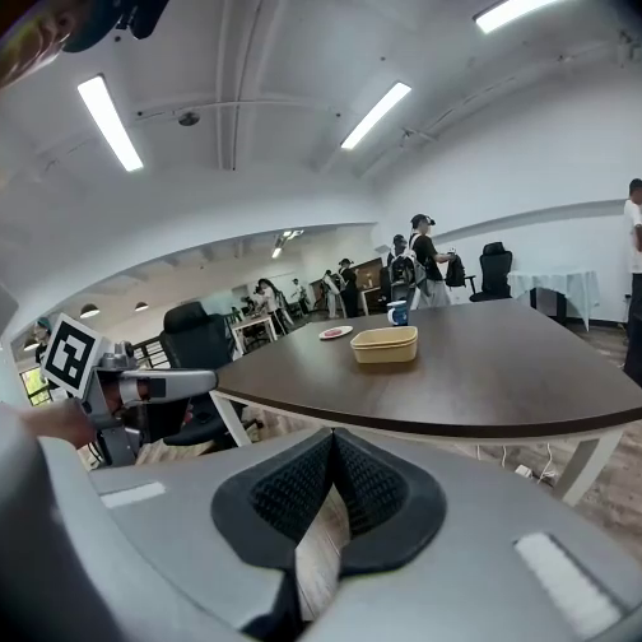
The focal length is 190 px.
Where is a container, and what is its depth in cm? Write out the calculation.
Position in the image: (385, 345)
Opposite edges: (352, 347), (417, 343)
Apparent span = √((417 − 352)² + (347 − 343)²) = 65 px
Actual span ≈ 16.4 cm
Depth = focal length × actual span ÷ apparent span = 190 × 16.4 ÷ 65 = 47.9 cm
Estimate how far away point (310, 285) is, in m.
5.602
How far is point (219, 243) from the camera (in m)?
2.576
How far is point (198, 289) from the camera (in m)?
4.036
